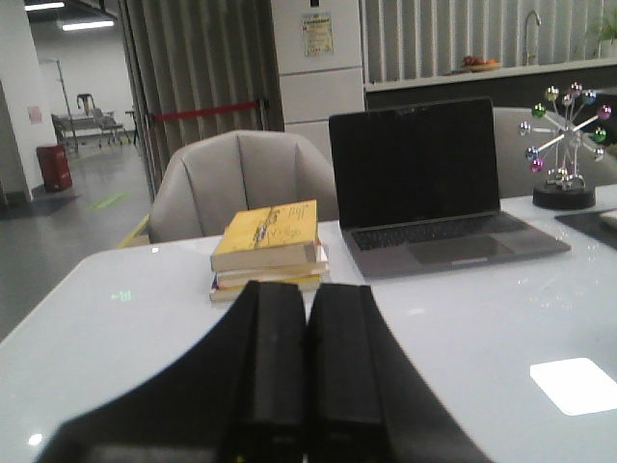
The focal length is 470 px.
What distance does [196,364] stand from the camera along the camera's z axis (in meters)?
0.081

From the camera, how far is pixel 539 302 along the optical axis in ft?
1.820

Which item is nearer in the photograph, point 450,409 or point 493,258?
point 450,409

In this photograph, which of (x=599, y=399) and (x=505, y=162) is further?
(x=505, y=162)

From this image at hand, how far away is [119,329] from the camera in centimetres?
58.7

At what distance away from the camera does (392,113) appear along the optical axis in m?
0.843

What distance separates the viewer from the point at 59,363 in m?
0.527

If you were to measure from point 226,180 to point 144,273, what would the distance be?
1.514 ft

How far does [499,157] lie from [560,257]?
0.540 metres

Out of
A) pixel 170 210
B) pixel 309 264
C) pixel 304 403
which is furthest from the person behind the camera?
pixel 170 210

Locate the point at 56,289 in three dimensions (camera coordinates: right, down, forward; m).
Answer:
(-0.380, 0.120, 0.716)

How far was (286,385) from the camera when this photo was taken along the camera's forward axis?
3.17 inches

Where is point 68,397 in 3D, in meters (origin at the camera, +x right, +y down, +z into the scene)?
(-0.237, 0.185, 0.470)

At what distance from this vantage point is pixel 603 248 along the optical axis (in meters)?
0.686

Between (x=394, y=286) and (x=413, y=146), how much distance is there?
317 mm

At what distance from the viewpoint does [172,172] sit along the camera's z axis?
1146 mm

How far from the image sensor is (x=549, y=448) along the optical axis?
1.143 feet

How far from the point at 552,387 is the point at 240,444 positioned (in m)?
0.422

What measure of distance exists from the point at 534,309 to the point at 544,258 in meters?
0.159

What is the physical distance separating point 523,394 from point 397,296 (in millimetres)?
217

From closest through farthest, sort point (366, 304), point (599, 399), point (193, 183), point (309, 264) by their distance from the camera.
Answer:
1. point (366, 304)
2. point (599, 399)
3. point (309, 264)
4. point (193, 183)

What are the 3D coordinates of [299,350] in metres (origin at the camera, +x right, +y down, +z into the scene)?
(-0.002, 0.027, 0.091)

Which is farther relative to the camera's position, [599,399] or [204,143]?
[204,143]
